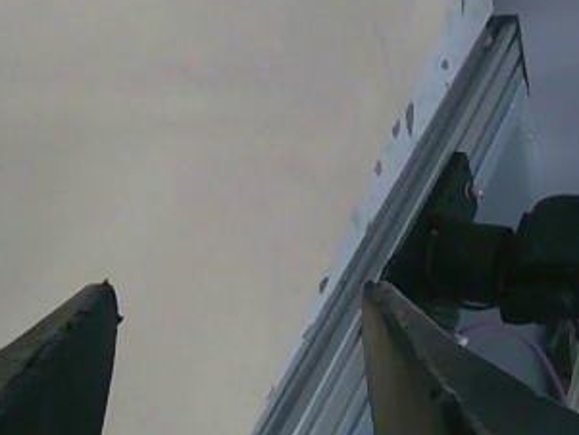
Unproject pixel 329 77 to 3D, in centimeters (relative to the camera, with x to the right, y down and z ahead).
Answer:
(2.5, -8.7, 46.4)

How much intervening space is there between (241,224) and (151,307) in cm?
7.5

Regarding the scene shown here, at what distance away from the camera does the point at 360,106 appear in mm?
501

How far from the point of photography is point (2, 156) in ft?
0.893

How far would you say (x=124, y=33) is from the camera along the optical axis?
0.315 meters

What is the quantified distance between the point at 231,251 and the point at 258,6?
130 mm

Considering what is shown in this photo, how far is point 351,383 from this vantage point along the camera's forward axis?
1.742ft

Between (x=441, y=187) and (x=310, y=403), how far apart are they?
225 mm

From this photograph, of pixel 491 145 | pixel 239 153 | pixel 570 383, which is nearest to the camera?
pixel 239 153

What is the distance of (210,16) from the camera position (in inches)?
14.22

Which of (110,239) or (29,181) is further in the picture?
(110,239)

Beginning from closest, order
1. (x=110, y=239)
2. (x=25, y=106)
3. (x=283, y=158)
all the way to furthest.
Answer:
(x=25, y=106) < (x=110, y=239) < (x=283, y=158)

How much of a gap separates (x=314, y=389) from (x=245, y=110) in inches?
7.64

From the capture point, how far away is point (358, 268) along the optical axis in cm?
52.5

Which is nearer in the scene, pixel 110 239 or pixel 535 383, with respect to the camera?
pixel 110 239

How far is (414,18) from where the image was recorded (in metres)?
0.561

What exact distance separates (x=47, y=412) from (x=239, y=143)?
298 millimetres

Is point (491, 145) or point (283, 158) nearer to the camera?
point (283, 158)

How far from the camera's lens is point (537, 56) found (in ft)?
2.538

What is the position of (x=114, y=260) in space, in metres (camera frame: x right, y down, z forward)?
(-0.076, 0.018, 0.326)

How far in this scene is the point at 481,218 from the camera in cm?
73.0

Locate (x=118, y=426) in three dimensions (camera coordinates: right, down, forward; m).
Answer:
(-0.076, 0.093, 0.339)

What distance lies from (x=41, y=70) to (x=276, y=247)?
0.189m
